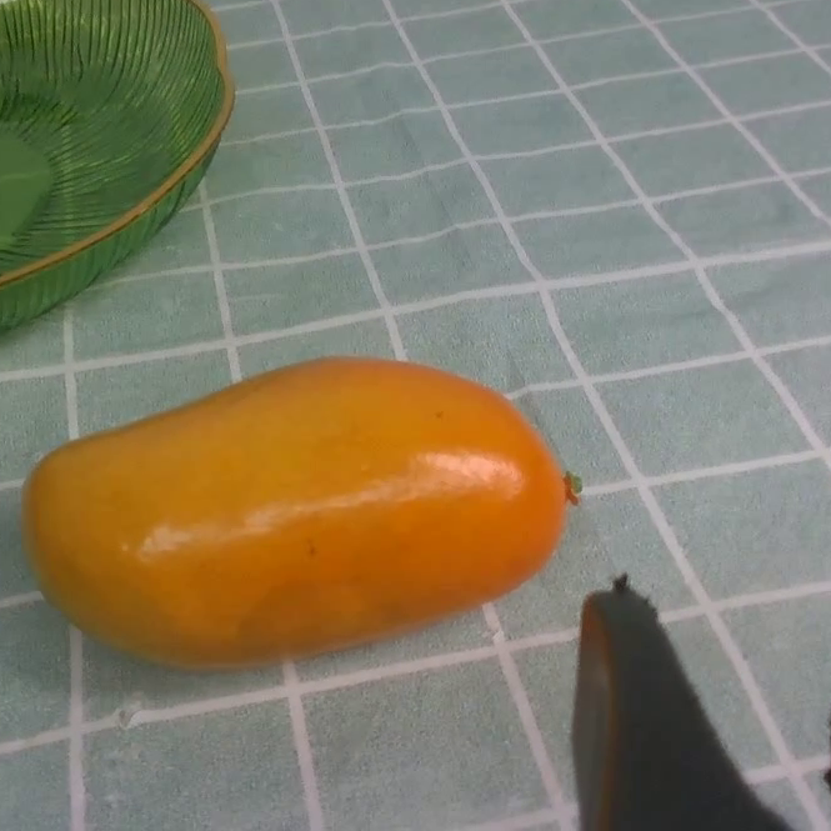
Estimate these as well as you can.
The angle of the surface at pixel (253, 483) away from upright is 72°.
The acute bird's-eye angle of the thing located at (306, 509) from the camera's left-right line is 15°.
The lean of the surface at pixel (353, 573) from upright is 21°.
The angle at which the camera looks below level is 43°.
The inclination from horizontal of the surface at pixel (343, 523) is 49°.
